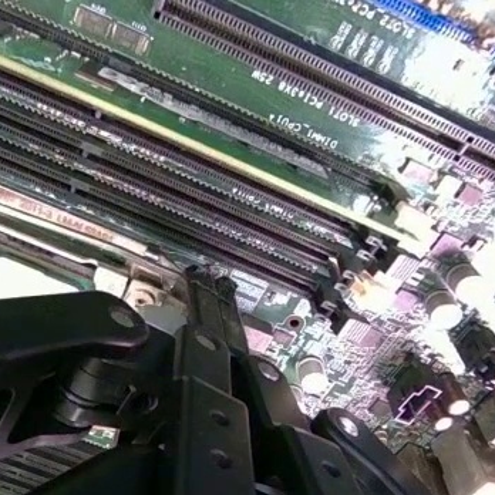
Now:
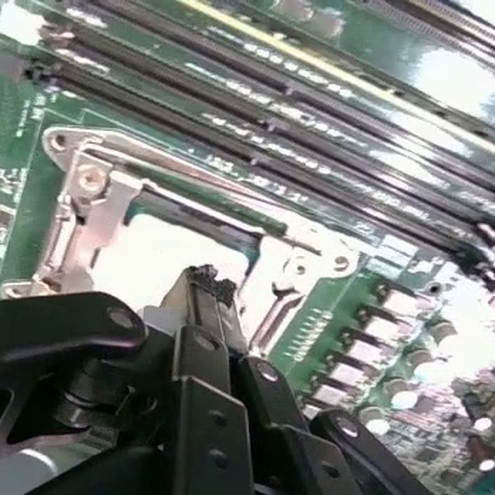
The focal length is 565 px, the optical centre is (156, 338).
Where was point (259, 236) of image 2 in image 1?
[94, 268]
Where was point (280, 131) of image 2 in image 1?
[97, 157]
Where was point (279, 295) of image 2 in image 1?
hidden
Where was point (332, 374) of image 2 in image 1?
hidden
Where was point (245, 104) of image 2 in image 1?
[58, 128]
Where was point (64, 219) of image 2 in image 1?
out of view
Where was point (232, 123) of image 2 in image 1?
[46, 148]
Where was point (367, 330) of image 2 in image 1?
hidden
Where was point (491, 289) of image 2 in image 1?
[335, 329]
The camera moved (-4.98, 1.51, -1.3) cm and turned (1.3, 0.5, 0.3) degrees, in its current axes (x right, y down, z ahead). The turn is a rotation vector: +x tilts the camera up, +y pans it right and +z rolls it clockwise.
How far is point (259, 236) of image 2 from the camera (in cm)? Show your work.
Same point in image 1: (94, 268)
Lens distortion: small
Without the rotation = (94, 268) rotated by (-1.3, -0.5, -0.3) degrees = (89, 281)
Parallax in x = 89 - 259 = -170 px
Pixels from centre = 89 - 156 = -67 px
Depth = (focal length × move right - pixels from centre × move ahead) / parallax = (565 × (-4.98) - (-67) × (-1.3)) / (-170) = (-2813.7 - 87.1) / (-170) = -2900.8 / (-170) = 17.1 cm
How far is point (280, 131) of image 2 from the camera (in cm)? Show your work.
Same point in image 1: (97, 157)
Lens distortion: small
Without the rotation = (97, 157) rotated by (-1.3, -0.5, -0.3) degrees = (92, 171)
Parallax in x = 92 - 280 = -188 px
Pixels from centre = 92 - 156 = -64 px
Depth = (focal length × move right - pixels from centre × move ahead) / parallax = (565 × (-4.98) - (-64) × (-1.3)) / (-188) = (-2813.7 - 83.2) / (-188) = -2896.9 / (-188) = 15.4 cm
